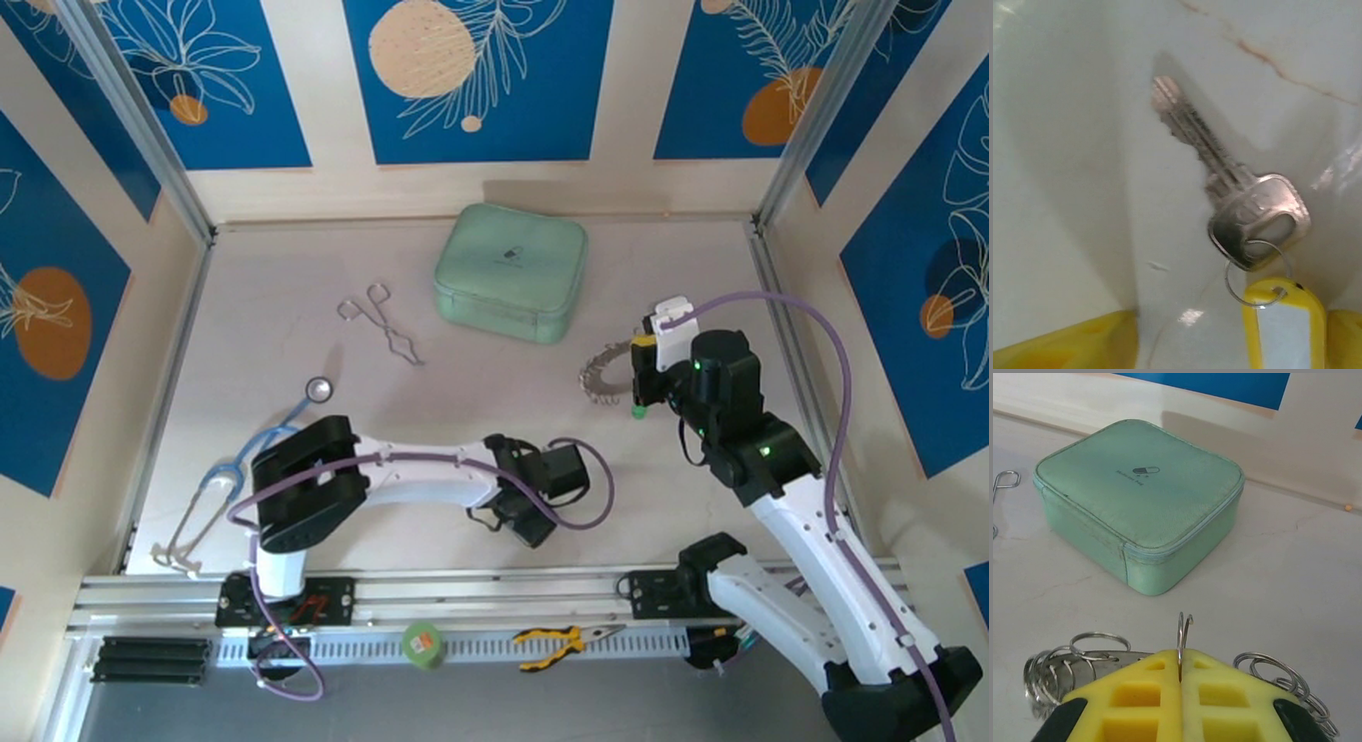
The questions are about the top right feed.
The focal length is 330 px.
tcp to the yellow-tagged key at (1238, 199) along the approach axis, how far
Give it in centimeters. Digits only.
0.8
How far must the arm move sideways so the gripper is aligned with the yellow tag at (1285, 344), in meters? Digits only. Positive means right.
0.015
